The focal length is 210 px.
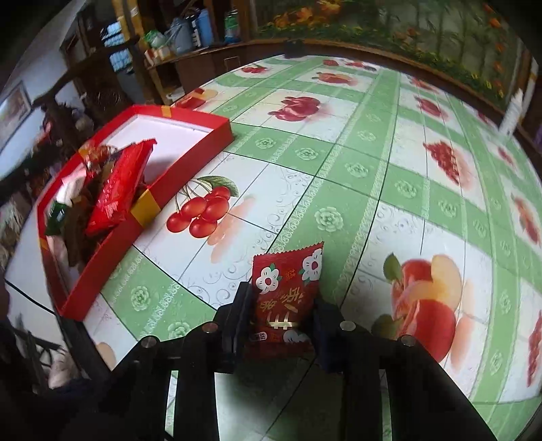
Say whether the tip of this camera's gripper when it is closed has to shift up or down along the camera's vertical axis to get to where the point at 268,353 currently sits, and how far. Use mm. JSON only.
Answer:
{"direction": "down", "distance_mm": 22}

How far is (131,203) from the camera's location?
0.454 feet

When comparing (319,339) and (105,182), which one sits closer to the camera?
(319,339)

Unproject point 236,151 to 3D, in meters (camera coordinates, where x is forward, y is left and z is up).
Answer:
(0.207, 0.043, 0.087)

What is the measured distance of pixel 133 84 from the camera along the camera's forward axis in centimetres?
188.9

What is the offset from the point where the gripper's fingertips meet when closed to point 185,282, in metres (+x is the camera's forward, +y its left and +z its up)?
(0.007, 0.066, 0.002)

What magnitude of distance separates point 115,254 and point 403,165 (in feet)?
0.948

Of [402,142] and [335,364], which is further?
[402,142]

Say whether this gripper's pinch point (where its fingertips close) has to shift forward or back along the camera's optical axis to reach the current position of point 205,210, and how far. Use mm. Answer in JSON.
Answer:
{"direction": "forward", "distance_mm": 39}

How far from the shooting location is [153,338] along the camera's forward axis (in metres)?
0.064

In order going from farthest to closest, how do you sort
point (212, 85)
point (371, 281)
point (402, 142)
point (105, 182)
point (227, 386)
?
point (212, 85) → point (402, 142) → point (105, 182) → point (371, 281) → point (227, 386)

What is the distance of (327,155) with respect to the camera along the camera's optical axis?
191 mm

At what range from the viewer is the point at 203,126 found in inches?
8.69

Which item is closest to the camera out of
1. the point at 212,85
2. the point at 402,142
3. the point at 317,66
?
the point at 402,142

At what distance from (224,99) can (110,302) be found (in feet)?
1.107

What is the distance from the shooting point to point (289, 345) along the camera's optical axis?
0.087m

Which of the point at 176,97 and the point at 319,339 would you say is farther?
the point at 176,97

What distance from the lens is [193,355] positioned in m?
0.058

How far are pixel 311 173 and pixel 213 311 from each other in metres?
0.139

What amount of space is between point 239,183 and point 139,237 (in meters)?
0.105

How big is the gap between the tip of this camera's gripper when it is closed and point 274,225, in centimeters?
5.0

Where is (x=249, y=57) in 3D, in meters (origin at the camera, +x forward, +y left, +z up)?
(1.039, 0.184, 1.198)

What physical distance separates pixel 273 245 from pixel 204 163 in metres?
0.119

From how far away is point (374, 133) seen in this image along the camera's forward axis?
21.0cm

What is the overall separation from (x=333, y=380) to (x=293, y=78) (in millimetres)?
451

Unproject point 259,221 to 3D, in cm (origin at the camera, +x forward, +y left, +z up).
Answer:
(15.8, 1.3, 1.0)

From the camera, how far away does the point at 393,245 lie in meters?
0.137
